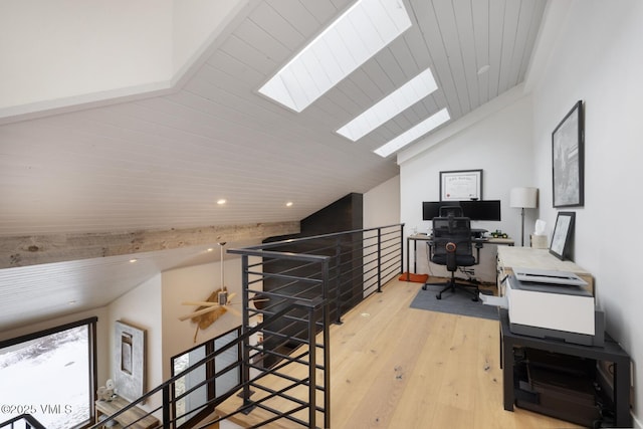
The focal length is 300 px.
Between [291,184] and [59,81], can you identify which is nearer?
[59,81]

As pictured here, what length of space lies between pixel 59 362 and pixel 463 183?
746cm

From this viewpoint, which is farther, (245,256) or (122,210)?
(122,210)

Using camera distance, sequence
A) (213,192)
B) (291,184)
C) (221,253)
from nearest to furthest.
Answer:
(213,192), (291,184), (221,253)

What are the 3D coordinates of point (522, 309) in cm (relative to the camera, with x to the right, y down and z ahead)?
(111, 53, 164)

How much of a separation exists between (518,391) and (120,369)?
6.58 m

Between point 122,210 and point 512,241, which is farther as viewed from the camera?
point 512,241

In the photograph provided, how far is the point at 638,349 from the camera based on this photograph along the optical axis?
1349 mm

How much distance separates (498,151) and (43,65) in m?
4.98

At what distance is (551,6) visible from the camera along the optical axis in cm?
232

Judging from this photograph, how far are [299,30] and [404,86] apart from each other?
1947mm

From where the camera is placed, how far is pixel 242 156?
10.1 ft

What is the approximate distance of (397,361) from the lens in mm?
2227

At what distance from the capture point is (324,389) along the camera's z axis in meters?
1.49

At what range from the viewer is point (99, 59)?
5.71ft

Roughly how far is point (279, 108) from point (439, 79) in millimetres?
1858

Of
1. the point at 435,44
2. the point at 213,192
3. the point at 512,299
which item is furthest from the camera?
the point at 213,192

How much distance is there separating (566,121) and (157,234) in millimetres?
4405

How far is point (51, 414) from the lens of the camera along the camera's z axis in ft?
16.6

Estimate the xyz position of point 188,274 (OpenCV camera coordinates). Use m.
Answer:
(-2.51, 1.14, 5.62)

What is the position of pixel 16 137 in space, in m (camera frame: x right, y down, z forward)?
(-1.84, -0.47, 1.80)

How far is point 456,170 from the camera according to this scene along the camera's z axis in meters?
4.65

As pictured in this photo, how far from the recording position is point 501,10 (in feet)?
7.71
